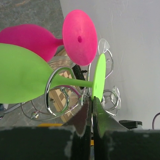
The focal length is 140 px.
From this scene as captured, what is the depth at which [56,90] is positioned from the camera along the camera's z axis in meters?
0.640

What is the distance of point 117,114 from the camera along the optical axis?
903 mm

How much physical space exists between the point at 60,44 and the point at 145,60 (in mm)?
595

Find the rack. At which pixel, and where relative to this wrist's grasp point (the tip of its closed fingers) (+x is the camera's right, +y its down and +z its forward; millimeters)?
(47, 88), offset (-49, -9, 16)

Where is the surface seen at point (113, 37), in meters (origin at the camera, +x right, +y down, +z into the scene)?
(0.176, -0.222, 0.734)

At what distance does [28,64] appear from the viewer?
161 mm

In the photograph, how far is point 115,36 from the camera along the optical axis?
28.73 inches

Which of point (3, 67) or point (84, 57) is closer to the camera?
point (3, 67)

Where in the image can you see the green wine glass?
(0, 71)

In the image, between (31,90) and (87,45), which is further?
(87,45)

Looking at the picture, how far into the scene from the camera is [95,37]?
0.226m

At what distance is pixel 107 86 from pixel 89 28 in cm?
67.1

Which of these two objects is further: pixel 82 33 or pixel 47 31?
pixel 47 31

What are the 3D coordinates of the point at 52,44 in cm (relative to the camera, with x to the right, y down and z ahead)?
(-4.4, -5.8, 24.1)

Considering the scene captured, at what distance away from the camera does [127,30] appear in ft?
2.275

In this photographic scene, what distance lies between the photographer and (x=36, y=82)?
16.3 cm

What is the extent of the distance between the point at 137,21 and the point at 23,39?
592mm

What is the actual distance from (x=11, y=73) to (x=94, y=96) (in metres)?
0.087

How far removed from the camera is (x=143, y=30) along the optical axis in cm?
66.3
